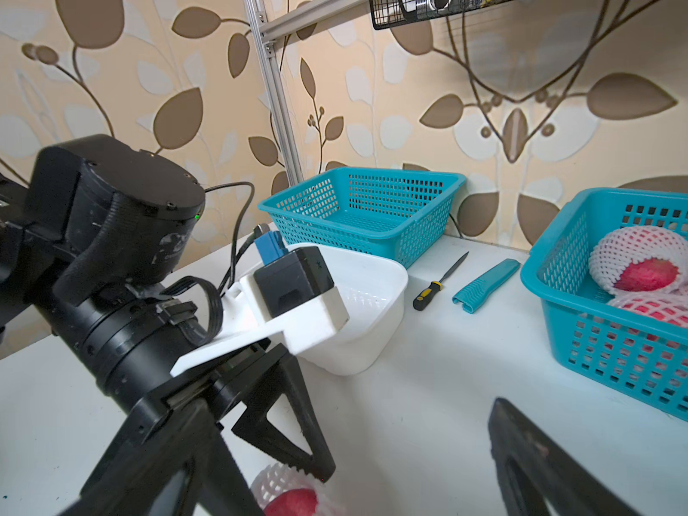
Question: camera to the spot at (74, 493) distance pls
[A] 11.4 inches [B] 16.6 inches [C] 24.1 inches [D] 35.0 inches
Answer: A

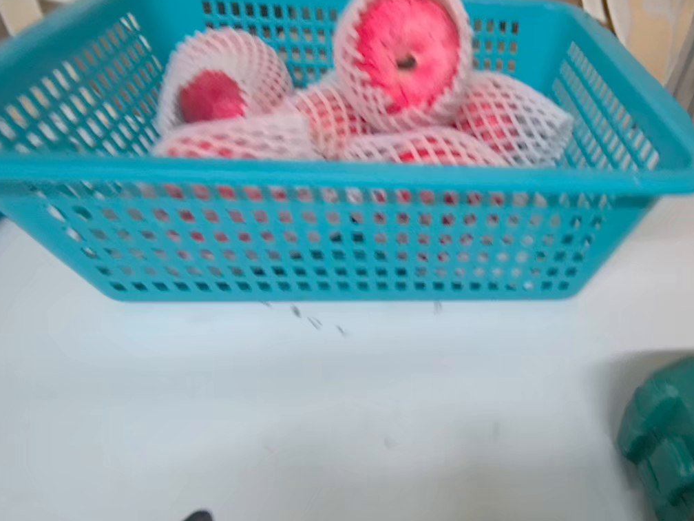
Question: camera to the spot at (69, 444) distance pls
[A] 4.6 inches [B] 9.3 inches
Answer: B

